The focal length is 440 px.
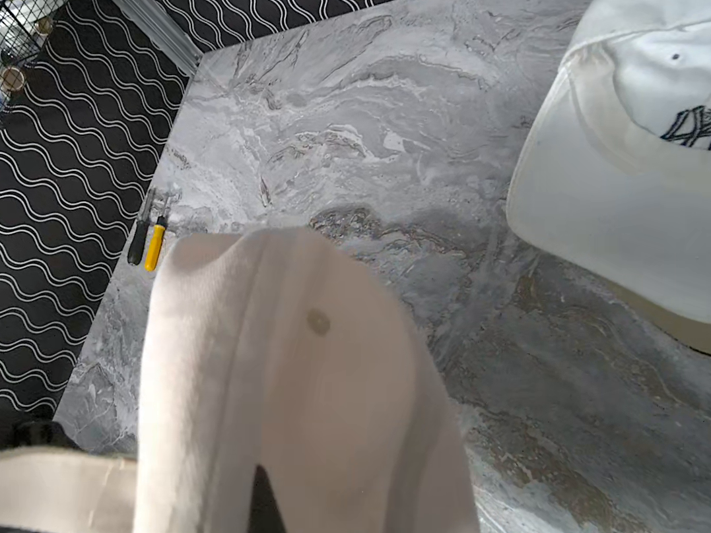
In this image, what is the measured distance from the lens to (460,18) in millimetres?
580

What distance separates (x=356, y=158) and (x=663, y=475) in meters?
0.384

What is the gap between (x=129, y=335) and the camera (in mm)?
636

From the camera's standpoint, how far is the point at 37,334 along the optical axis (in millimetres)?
651

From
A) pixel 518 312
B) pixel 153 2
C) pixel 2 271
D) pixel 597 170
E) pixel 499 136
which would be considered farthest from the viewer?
pixel 153 2

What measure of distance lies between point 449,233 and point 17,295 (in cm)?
65.4

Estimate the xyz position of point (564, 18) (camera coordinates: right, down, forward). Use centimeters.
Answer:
(20.9, -24.5, 52.2)

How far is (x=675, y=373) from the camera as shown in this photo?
0.384 metres

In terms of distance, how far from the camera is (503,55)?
1.759ft

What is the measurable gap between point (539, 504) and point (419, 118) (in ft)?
1.226

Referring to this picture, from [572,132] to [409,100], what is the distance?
0.254 meters

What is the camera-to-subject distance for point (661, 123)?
354mm

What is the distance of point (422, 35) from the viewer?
0.597 metres

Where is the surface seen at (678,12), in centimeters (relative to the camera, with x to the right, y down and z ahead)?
(17.4, -13.4, 29.6)

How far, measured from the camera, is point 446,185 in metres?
0.507

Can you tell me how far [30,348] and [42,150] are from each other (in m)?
0.313

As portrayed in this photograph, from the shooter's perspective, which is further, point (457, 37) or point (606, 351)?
point (457, 37)

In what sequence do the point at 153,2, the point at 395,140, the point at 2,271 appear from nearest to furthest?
1. the point at 395,140
2. the point at 2,271
3. the point at 153,2

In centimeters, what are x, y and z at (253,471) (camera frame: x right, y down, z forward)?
(-2.0, 3.7, 8.6)

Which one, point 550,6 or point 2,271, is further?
point 2,271

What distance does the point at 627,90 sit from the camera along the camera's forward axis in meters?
0.350

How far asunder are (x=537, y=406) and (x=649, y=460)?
0.068m

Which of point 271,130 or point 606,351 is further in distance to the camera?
point 271,130
